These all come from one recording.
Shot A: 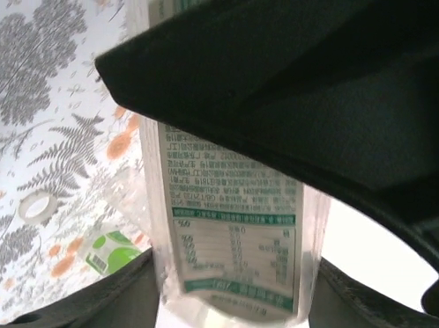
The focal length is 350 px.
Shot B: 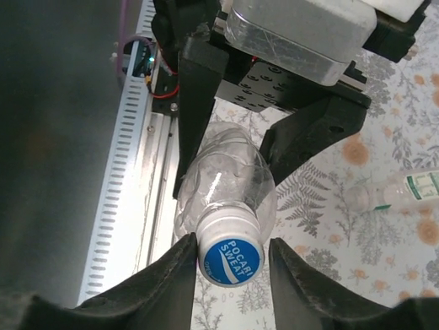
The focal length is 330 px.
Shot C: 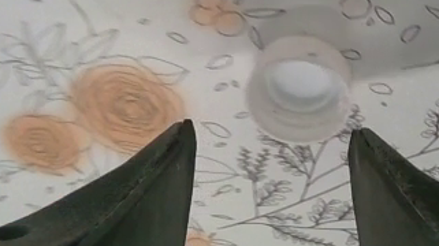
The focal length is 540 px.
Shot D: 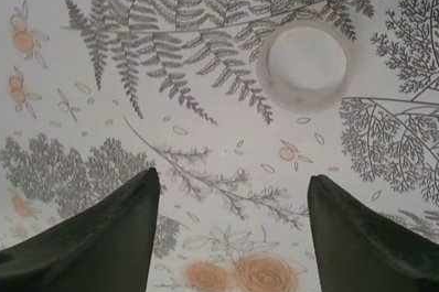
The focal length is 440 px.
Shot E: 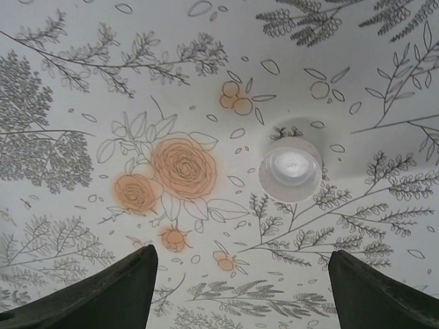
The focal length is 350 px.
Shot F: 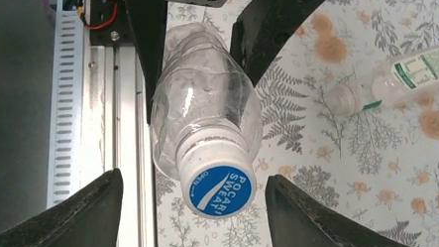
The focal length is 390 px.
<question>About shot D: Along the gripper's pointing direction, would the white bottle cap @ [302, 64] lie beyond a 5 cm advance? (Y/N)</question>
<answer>Y</answer>
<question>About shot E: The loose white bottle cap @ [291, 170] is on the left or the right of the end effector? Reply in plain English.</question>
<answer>The loose white bottle cap @ [291, 170] lies to the gripper's right.</answer>
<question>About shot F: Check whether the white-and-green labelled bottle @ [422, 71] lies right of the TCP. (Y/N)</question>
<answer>Y</answer>
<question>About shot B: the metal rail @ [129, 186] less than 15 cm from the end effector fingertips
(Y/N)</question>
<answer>N</answer>
